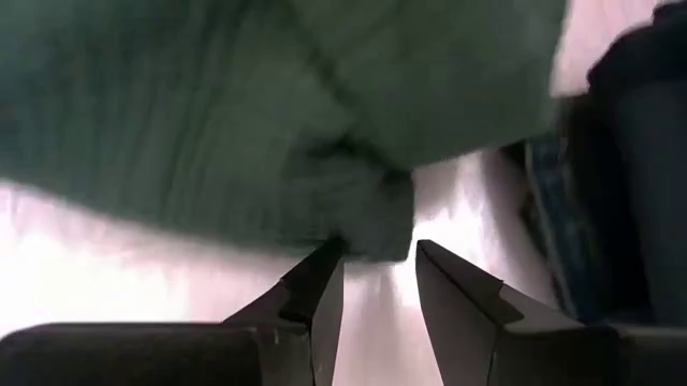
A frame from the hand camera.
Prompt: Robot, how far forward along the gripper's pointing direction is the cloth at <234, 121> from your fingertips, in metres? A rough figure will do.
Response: 0.04

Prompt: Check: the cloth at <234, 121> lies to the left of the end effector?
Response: yep

